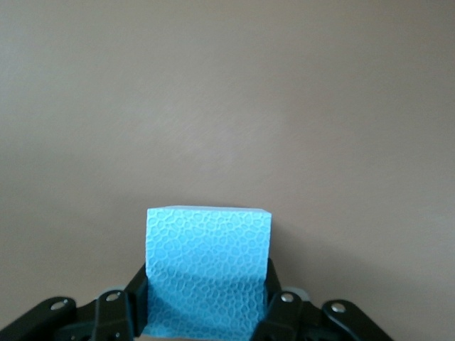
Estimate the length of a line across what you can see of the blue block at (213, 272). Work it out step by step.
Physical size: about 5.8 cm
Opposite edges: (146, 270), (265, 275)
Apparent size = sqrt((265 - 146)^2 + (275 - 270)^2) = 119 px
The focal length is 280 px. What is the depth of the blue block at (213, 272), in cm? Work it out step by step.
Distance = focal length * physical size / apparent size = 280 * 5.8 / 119 = 13.6 cm
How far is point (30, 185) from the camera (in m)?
0.210
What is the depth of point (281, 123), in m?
0.202
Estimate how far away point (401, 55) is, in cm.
20.2
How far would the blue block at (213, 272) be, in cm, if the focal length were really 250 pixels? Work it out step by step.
Distance = focal length * physical size / apparent size = 250 * 5.8 / 119 = 12.2 cm
